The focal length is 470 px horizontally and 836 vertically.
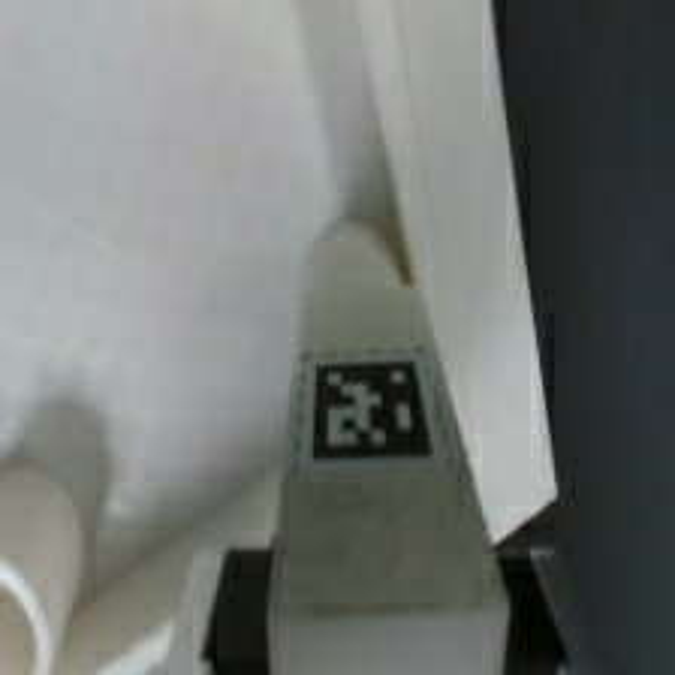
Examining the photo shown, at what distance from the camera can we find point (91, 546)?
16.2 centimetres

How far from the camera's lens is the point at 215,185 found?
13.9 cm

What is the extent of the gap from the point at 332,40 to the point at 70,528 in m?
0.120

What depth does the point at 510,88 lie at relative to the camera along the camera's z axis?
142 millimetres

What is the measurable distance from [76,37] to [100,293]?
0.041 m

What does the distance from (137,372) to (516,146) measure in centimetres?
12.4

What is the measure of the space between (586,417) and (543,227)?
0.045 meters

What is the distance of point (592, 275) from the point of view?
0.157 metres

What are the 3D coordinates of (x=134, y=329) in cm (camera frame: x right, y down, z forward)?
(-6.4, 0.0, 14.6)

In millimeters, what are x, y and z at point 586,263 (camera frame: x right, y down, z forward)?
(79, -13, 156)

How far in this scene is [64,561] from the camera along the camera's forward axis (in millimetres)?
150

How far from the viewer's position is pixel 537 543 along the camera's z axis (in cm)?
17.9

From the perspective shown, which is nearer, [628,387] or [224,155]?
[224,155]

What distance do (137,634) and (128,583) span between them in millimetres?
19

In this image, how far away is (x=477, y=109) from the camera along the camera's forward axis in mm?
114

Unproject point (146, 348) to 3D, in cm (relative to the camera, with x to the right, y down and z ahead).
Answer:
(-6.1, 0.3, 14.8)

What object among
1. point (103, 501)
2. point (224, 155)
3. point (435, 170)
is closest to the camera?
point (435, 170)

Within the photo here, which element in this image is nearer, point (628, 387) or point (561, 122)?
point (561, 122)

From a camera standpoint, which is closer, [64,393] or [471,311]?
[471,311]

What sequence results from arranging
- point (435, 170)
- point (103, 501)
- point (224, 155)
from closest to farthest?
point (435, 170)
point (224, 155)
point (103, 501)

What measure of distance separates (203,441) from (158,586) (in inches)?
1.16

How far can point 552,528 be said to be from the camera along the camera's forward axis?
17.8 cm

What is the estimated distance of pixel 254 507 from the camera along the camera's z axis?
0.154m
